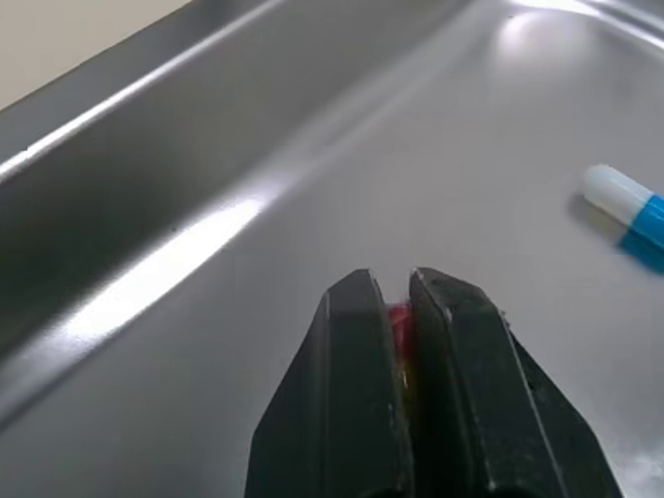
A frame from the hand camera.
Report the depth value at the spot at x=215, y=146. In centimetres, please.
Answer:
It's roughly 10 centimetres from the lens.
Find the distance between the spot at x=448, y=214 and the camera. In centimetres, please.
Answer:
Approximately 11 centimetres.
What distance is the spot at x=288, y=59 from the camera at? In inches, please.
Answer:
It's roughly 4 inches from the lens.
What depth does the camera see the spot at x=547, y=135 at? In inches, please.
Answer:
About 5 inches from the camera.
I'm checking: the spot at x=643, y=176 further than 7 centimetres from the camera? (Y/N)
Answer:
Y
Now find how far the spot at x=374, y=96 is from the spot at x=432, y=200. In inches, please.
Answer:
I get 1 inch.
